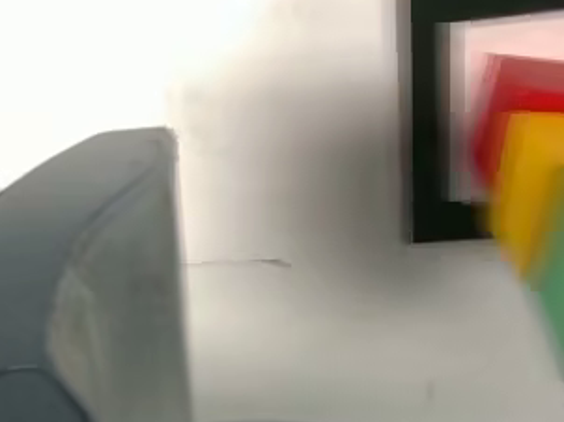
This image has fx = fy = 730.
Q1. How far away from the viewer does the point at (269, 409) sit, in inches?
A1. ~13.8 inches

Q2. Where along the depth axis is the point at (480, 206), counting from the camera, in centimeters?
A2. ~29.9 centimeters

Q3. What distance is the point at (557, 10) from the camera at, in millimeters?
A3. ~263 millimeters

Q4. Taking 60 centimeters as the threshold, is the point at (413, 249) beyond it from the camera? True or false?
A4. false

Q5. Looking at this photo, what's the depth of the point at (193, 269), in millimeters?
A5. ~315 millimeters

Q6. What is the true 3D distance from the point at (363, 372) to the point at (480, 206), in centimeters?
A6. ~9.4 centimeters

